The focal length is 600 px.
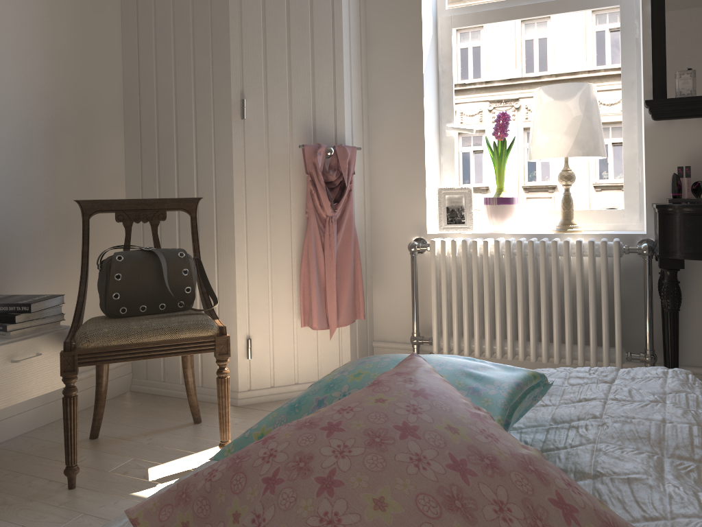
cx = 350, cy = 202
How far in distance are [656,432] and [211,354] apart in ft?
7.00

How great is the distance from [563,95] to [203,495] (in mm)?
2403

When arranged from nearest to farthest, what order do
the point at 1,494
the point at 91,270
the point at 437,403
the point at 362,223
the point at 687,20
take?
the point at 437,403 → the point at 1,494 → the point at 687,20 → the point at 91,270 → the point at 362,223

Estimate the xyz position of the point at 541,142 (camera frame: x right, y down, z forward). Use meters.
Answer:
(0.83, -0.26, 2.64)

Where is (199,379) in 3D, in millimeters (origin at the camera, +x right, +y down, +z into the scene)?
(-672, 784, 2677)

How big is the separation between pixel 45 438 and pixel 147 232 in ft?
3.05

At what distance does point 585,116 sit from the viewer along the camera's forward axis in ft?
8.48

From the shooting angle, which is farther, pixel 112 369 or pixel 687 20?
pixel 112 369

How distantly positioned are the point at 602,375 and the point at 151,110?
228 cm

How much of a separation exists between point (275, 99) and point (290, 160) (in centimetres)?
27

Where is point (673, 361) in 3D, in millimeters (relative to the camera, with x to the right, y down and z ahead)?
(1173, 577, 2200)

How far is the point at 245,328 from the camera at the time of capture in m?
2.60

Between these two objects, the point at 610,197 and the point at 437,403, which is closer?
the point at 437,403

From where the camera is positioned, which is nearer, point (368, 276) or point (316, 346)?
point (316, 346)

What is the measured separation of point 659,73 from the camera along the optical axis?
2482 mm

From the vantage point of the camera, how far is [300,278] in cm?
263

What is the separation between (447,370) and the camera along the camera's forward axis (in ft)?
2.71

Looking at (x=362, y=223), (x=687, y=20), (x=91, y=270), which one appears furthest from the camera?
(x=362, y=223)

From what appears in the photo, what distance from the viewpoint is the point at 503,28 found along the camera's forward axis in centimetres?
300

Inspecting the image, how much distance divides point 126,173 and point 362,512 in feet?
8.60

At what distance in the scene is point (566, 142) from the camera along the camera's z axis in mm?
2575

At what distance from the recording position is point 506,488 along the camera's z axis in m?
0.50

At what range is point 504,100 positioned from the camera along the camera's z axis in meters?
3.00
